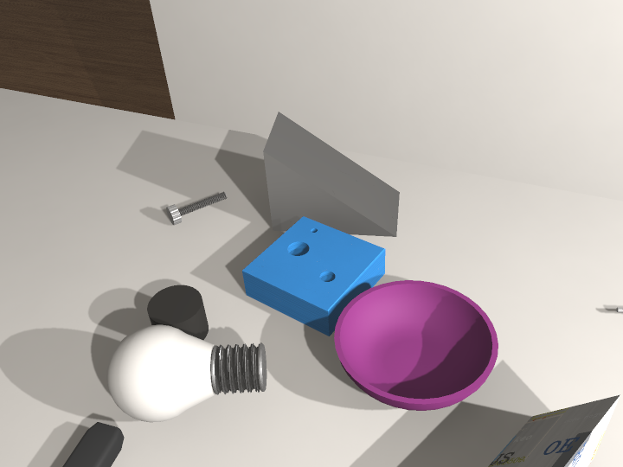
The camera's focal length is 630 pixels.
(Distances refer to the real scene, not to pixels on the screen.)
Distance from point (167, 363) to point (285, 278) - 10 cm
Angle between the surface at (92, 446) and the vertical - 90°
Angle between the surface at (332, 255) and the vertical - 90°
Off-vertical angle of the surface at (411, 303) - 36°
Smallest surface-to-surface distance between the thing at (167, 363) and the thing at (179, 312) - 1 cm
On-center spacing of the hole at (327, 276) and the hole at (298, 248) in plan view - 3 cm
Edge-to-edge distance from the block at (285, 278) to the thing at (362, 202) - 1 cm
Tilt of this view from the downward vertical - 51°
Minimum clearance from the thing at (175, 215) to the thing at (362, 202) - 4 cm
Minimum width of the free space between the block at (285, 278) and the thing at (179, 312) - 3 cm
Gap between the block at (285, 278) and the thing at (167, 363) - 4 cm
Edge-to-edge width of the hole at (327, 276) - 1 cm
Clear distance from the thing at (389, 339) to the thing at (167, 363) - 4 cm
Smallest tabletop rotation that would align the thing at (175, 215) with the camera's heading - 61°
